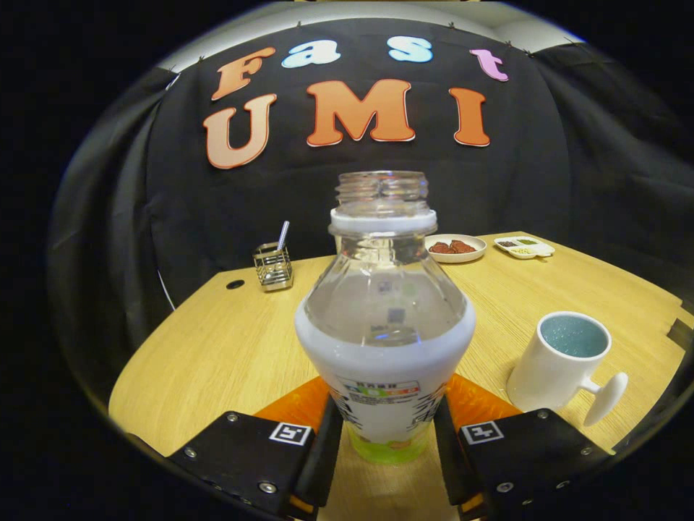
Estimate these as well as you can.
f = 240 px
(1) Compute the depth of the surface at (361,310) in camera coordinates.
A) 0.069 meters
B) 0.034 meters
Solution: A
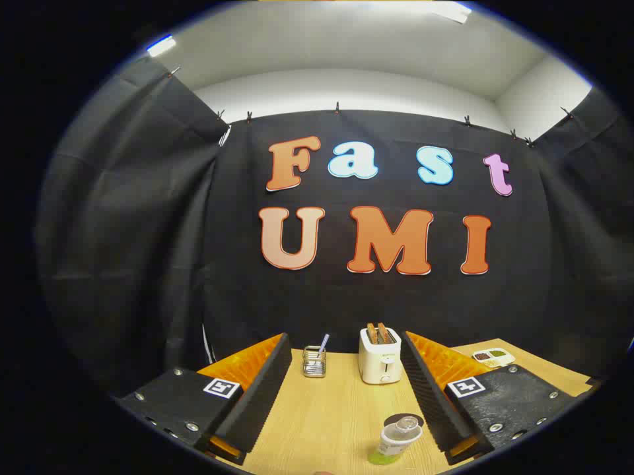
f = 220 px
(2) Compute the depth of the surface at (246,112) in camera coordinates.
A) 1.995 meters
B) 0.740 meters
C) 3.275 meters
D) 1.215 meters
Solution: D
